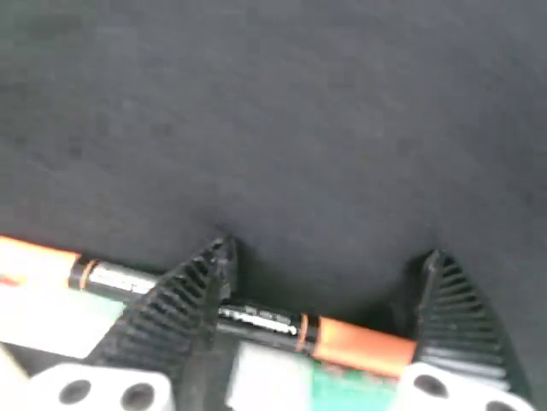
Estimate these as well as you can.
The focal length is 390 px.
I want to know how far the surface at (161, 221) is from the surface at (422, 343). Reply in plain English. It's about 7.3 cm.
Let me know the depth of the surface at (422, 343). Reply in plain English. The camera is 8.4 cm from the surface at (422, 343).
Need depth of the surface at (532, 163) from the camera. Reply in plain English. Estimated at 10.2 cm.
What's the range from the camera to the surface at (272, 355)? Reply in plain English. Looks like 12.3 cm.
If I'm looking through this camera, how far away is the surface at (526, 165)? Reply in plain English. Roughly 10.3 cm.
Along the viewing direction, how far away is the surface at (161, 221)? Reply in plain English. The camera is 11.0 cm from the surface at (161, 221).
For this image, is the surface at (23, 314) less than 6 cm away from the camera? no
